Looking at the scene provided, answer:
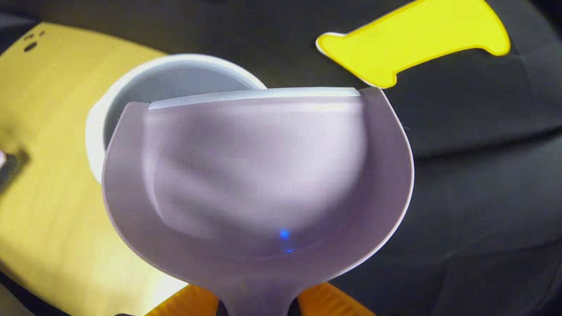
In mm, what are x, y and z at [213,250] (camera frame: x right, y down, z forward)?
(-44, 71, 138)

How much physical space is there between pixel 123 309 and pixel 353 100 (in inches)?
22.29

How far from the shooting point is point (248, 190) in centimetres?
15.8

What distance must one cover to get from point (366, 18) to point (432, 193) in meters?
0.513

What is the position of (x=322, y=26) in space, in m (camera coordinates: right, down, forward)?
(0.070, -0.233, 0.302)

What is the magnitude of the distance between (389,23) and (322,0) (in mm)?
99

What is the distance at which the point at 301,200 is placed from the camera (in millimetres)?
157

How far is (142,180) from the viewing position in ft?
0.485

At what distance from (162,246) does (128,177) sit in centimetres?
6.2

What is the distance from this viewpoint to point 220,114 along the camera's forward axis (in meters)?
0.162

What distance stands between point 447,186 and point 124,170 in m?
0.673

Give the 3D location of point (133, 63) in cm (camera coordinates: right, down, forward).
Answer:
(-37.4, -28.9, 46.0)

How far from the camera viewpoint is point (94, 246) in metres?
0.311

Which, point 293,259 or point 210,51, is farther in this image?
point 210,51

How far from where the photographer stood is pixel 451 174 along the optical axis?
49.0 centimetres

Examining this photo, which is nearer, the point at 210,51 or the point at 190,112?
the point at 190,112

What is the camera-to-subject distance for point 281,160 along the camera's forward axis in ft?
0.536

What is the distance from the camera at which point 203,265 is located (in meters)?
0.119

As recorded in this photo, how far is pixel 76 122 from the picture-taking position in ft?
1.160

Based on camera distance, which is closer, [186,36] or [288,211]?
[288,211]

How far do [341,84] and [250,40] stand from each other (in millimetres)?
200
